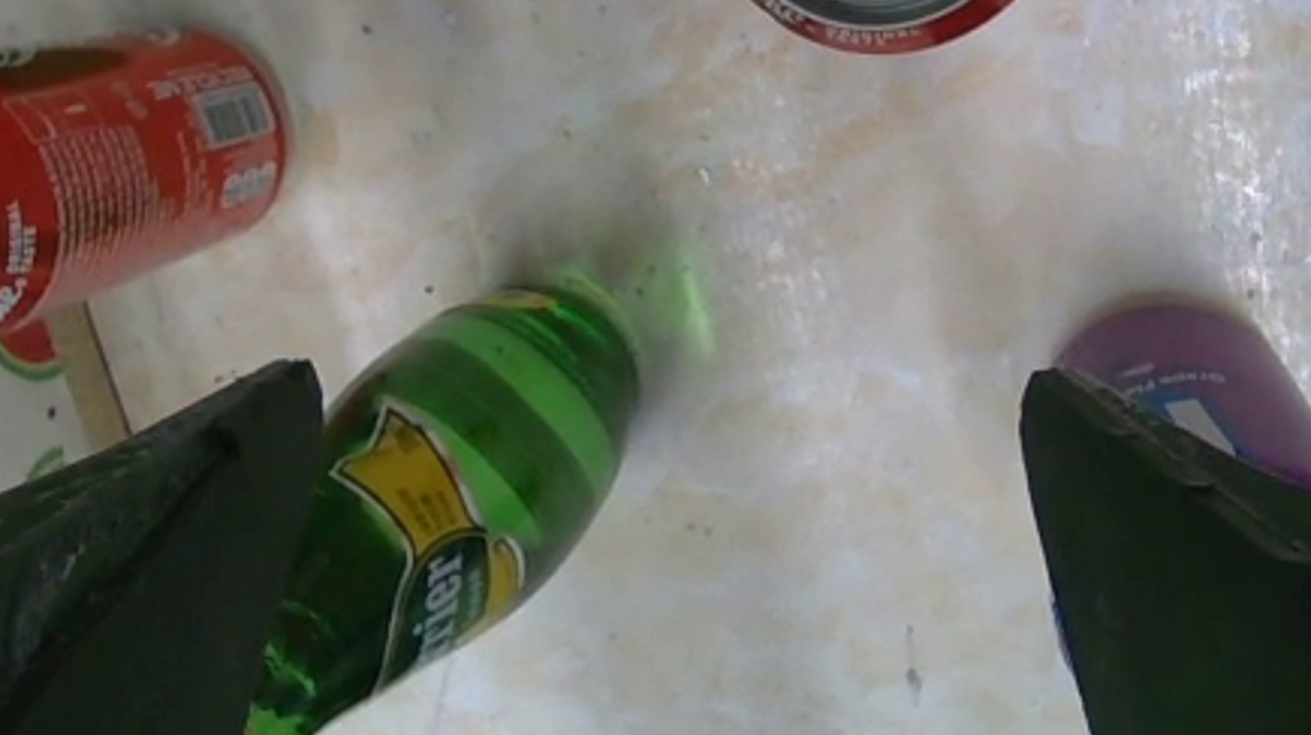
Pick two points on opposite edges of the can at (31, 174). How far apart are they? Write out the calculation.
Real span ≈ 6.1 cm
Edges: (17, 50), (47, 310)
Apparent span = √((47 − 17)² + (310 − 50)²) = 262 px
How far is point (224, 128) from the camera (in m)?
0.317
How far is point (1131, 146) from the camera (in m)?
0.302
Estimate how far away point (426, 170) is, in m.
0.346
